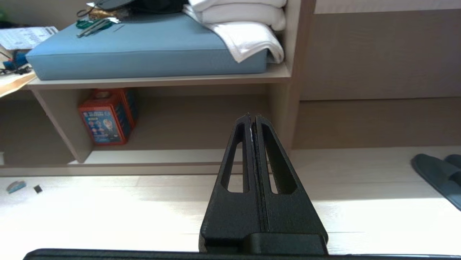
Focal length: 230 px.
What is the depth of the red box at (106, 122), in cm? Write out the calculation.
True size ≈ 22.6 cm
Endpoints: (94, 93), (116, 144)
Size in pixels = √((116 − 94)² + (144 − 93)²) = 56 px
Distance = focal length × true size / size in pixels = 230 × 22.6 / 56 = 92.8 cm
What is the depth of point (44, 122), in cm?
112.8
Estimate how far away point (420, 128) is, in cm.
111.9
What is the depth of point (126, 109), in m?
1.004
